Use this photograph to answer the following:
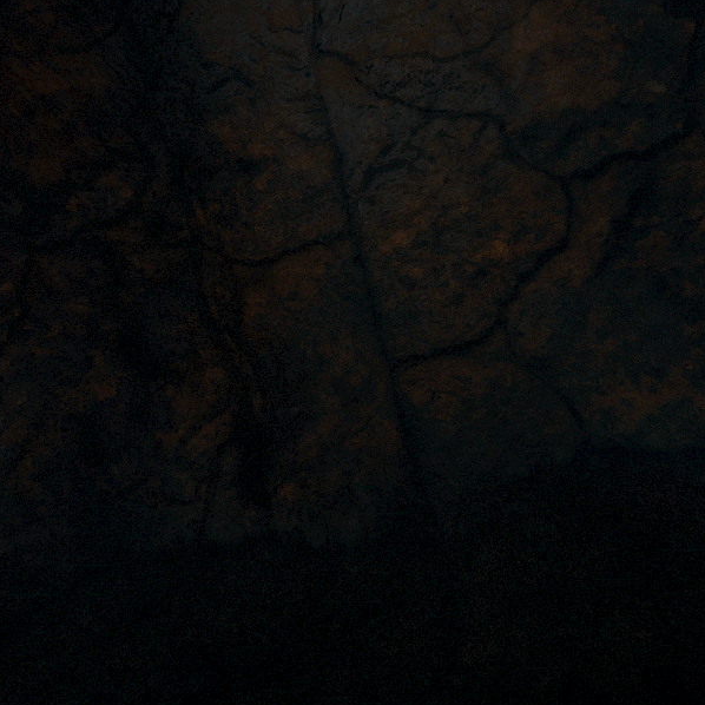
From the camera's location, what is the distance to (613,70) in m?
3.34

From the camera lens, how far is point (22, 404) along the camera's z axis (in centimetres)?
332

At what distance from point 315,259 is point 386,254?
2.15 ft

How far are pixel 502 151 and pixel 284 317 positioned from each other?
2367 millimetres

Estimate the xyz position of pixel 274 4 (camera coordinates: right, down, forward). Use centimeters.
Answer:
(-62, -277, 300)

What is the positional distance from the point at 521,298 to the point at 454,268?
0.67m

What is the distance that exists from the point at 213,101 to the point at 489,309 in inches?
117

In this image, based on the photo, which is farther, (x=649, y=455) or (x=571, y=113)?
(x=571, y=113)

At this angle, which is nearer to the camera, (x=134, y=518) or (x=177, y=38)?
(x=177, y=38)

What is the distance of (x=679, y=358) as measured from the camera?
10.6 ft

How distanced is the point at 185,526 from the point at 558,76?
16.9ft

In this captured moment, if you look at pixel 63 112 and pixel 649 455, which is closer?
pixel 649 455

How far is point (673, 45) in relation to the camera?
3265 mm

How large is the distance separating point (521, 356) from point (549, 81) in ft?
7.91

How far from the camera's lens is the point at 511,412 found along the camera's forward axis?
301 centimetres

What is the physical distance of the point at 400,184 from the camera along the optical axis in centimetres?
336

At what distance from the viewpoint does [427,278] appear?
11.1 ft

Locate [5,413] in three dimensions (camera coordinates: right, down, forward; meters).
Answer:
(-3.10, 0.54, 3.34)

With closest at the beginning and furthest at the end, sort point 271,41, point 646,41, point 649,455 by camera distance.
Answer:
point 649,455 → point 271,41 → point 646,41

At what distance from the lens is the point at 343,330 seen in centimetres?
346

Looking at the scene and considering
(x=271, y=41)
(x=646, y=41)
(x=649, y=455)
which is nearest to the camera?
(x=649, y=455)

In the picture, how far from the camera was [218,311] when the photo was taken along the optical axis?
3365 mm

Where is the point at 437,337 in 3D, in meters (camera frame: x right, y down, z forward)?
(0.75, -0.13, 3.32)
